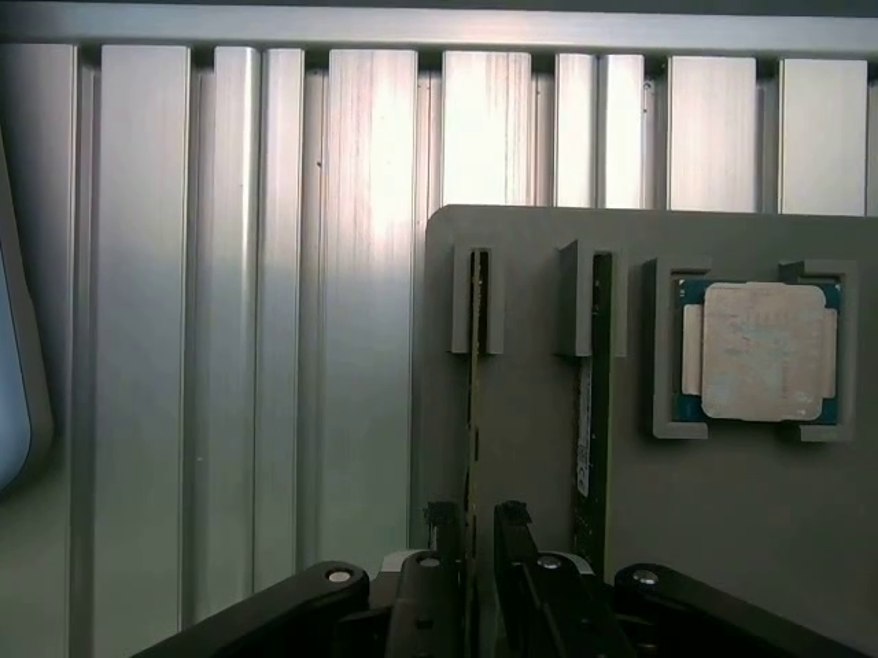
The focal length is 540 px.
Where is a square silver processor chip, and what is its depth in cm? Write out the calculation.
Pixel: (763, 352)
Edge pixels: (767, 283), (767, 421)
Size in the image = 421 - 283 = 138 px
True size: about 4.3 cm
Depth = focal length * true size / size in the image = 540 * 4.3 / 138 = 16.8 cm
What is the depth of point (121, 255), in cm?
18.7
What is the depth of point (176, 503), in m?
0.186
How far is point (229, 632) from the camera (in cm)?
8.1
